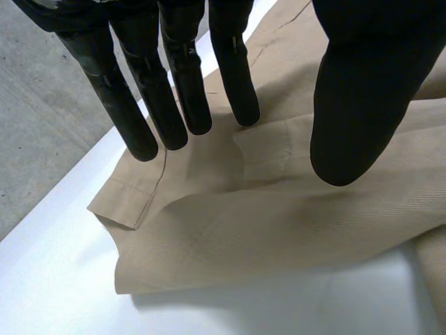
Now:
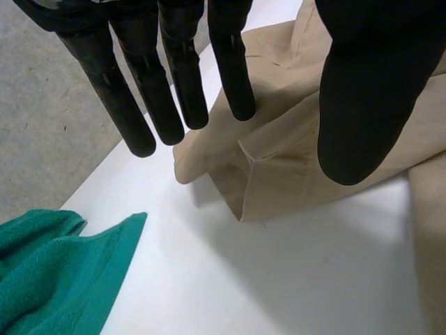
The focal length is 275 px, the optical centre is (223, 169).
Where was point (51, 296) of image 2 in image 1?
out of view
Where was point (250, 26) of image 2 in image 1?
hidden
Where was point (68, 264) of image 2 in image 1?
out of view
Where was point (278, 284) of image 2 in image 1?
out of view
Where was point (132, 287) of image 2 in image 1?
out of view
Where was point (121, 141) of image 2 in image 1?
[31, 212]
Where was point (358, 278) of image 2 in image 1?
out of view
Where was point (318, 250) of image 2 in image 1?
out of view
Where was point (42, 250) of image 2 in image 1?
out of view
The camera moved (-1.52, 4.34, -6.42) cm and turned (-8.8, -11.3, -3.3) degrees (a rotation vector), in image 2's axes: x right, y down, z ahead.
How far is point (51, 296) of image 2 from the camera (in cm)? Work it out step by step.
Same point in image 1: out of view, so can't triangulate
Depth by eye: about 30.1 cm
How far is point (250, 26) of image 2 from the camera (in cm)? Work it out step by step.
Same point in image 1: hidden, so can't triangulate
Depth by eye: about 52.7 cm
